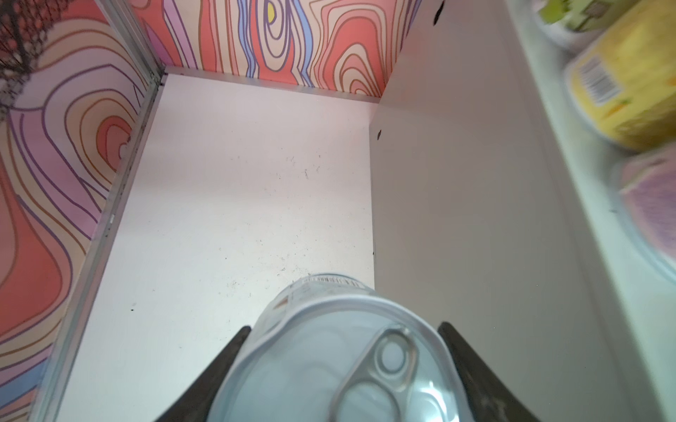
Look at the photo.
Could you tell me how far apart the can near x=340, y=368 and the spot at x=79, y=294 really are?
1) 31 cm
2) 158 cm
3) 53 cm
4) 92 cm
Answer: 3
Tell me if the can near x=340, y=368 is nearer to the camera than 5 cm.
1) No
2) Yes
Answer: 1
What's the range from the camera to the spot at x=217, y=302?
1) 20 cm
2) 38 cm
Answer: 2
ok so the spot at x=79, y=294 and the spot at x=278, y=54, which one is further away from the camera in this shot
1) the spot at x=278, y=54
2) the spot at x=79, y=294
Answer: 1
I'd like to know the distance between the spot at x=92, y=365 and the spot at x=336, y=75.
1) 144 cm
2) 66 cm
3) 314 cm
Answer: 2
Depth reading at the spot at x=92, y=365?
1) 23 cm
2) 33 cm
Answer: 2
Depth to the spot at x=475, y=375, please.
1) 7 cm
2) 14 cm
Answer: 1
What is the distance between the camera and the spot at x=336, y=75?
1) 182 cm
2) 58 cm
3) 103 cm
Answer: 2
